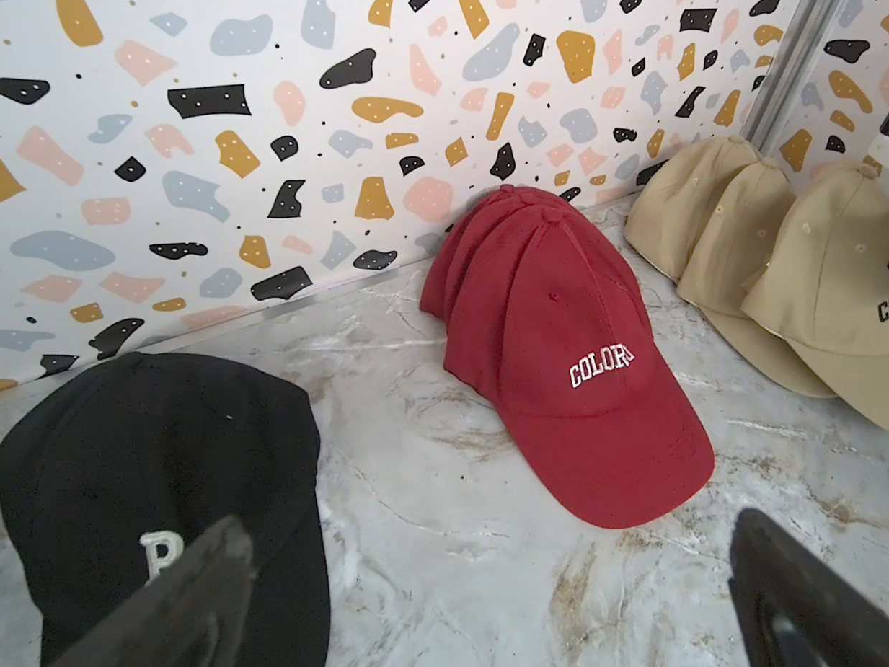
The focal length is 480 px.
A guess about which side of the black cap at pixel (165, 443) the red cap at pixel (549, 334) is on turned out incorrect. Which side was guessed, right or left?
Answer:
left
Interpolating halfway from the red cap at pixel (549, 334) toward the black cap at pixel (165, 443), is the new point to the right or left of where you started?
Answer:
left
